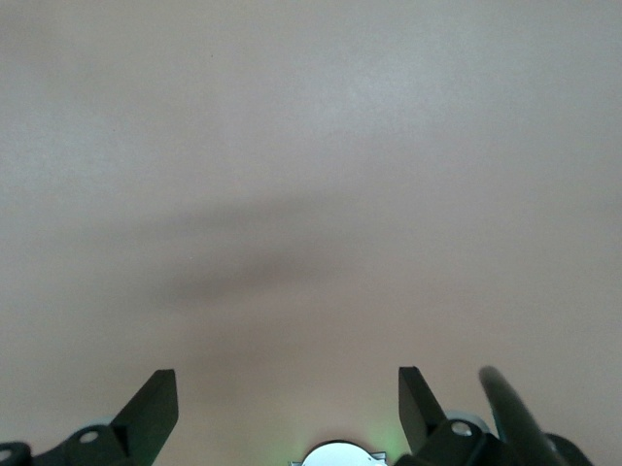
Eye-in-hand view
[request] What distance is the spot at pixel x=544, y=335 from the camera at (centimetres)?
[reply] 65.2
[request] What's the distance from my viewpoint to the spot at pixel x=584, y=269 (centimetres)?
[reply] 62.2
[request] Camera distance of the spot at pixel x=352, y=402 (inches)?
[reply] 27.1
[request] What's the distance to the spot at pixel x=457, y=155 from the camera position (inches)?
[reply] 22.9
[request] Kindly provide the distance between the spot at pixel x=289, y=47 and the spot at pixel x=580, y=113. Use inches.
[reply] 17.7
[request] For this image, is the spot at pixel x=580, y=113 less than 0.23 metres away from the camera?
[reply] No.
